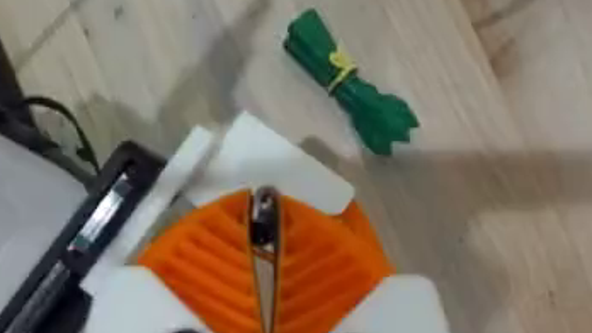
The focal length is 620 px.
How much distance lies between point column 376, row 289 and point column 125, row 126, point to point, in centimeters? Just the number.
29.5
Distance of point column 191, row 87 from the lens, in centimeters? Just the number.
40.7
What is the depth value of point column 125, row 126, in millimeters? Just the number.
414
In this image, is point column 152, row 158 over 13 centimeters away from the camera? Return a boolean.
True
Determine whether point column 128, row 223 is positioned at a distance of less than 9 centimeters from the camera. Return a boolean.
False
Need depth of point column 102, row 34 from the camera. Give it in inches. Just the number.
16.3
